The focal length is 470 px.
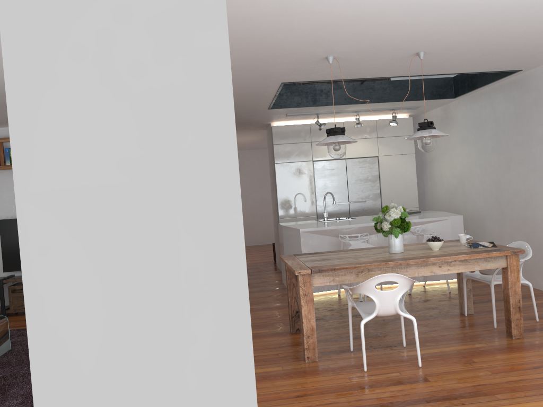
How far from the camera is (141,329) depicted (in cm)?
170

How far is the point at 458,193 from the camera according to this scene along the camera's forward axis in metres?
7.10

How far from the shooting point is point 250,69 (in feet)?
14.3

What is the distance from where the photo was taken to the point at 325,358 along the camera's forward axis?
3.75 metres

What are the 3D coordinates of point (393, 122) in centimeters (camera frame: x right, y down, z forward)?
(185, -123, 715)

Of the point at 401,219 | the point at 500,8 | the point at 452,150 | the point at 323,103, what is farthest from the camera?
the point at 452,150

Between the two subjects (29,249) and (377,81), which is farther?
(377,81)

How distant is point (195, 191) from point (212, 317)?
470mm

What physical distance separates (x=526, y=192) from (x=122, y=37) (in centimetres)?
524

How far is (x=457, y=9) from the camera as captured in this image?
10.5 feet

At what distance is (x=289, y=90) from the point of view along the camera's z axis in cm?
650

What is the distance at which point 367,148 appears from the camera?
788cm

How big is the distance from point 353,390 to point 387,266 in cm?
102

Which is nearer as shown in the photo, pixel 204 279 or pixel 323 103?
pixel 204 279

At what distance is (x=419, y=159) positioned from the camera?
843cm

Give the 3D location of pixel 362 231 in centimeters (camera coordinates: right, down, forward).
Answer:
(116, 36, 598)

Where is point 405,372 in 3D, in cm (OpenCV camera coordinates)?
(96, 121, 336)

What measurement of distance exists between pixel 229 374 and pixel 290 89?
17.3 ft

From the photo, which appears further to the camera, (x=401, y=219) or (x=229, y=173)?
(x=401, y=219)

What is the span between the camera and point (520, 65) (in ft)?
16.6

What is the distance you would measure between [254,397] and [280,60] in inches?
122

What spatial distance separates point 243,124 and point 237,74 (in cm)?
327

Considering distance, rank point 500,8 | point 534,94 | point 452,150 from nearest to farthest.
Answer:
1. point 500,8
2. point 534,94
3. point 452,150
